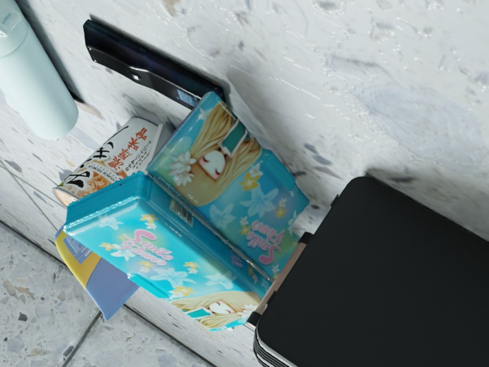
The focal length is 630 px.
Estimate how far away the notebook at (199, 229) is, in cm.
70.4
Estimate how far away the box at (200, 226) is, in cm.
58.6
